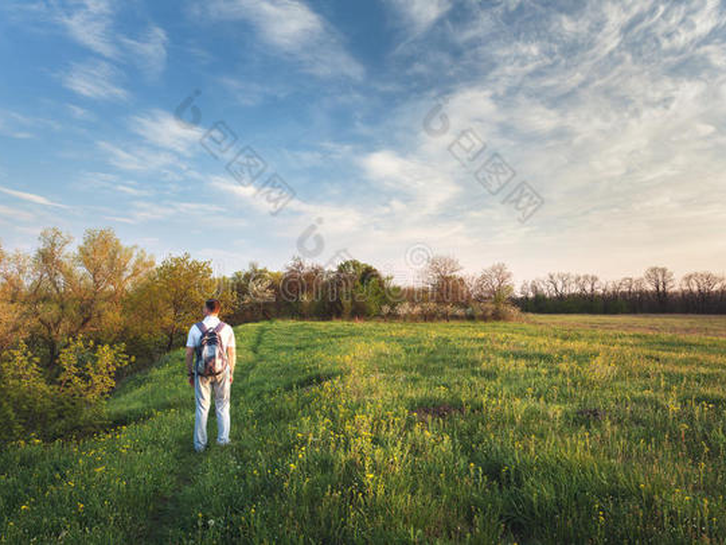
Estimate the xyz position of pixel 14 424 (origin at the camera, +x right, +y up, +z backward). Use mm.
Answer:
(-11858, -5183, -11069)

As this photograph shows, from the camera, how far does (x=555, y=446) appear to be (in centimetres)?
454

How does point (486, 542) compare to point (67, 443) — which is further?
point (67, 443)

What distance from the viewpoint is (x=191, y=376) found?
23.4ft

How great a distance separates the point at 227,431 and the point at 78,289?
124 feet

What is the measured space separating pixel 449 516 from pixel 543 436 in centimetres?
256

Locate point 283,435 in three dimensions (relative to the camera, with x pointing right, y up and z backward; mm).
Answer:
(-1419, -2873, -5874)

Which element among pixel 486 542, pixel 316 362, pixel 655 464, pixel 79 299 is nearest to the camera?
pixel 486 542

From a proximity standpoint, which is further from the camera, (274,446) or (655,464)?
(274,446)

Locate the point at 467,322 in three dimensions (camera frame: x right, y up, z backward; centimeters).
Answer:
(1102, -540, -3631)

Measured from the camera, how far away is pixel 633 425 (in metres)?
5.59

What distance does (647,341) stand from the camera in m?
18.0

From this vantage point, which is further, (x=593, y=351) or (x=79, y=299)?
(x=79, y=299)

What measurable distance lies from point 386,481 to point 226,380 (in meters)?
4.65

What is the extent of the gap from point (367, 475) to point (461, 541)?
1120mm

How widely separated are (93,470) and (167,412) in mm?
5521

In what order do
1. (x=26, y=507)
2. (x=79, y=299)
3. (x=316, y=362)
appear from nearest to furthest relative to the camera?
1. (x=26, y=507)
2. (x=316, y=362)
3. (x=79, y=299)

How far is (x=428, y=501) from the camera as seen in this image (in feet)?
11.6

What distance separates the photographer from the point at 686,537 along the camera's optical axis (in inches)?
111

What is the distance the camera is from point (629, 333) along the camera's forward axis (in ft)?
72.2

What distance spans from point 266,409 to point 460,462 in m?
5.36

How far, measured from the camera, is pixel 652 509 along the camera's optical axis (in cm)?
312

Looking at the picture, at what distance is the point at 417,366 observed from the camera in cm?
1129
